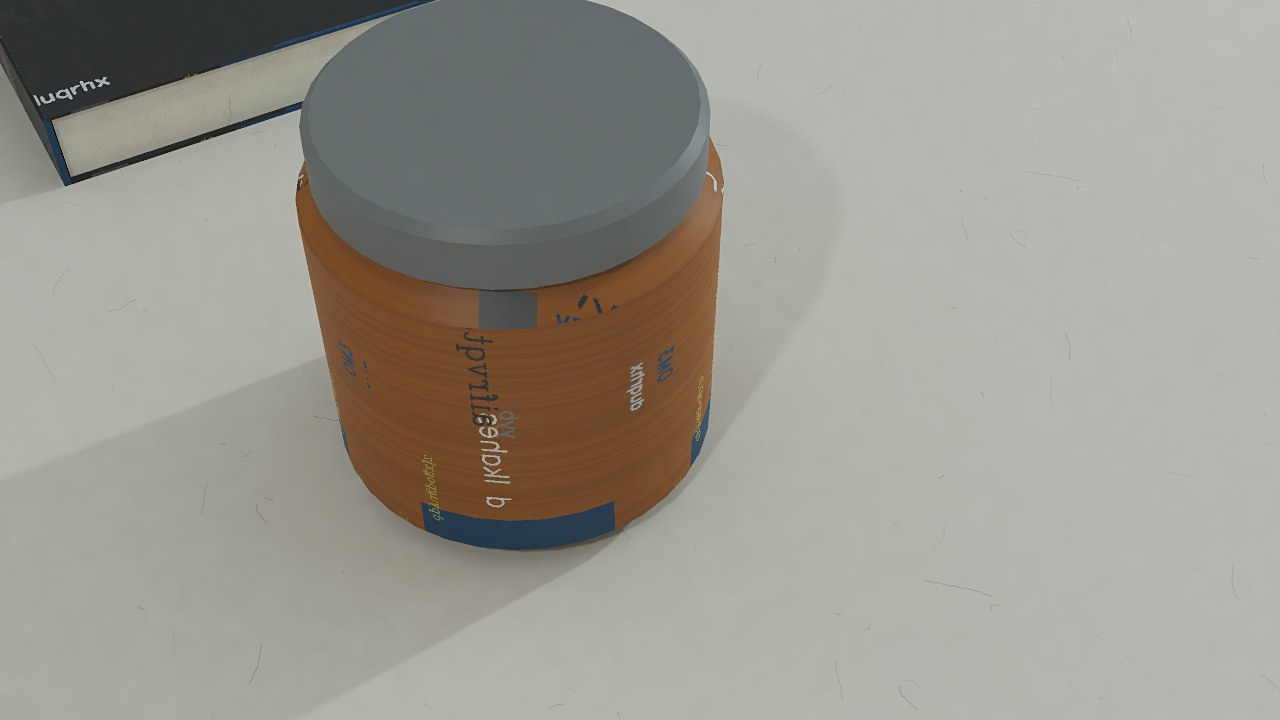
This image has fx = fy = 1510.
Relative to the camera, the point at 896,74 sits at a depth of four hundred sixty-four millimetres.
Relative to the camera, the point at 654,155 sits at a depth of two hundred eighty-six millimetres.
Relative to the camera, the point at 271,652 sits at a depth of three hundred twenty millimetres.
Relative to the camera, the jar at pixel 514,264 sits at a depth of two hundred seventy-five millimetres.
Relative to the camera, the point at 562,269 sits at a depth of two hundred seventy-eight millimetres.
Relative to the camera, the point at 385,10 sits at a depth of four hundred forty-five millimetres.
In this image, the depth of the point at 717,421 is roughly three hundred sixty-six millimetres.
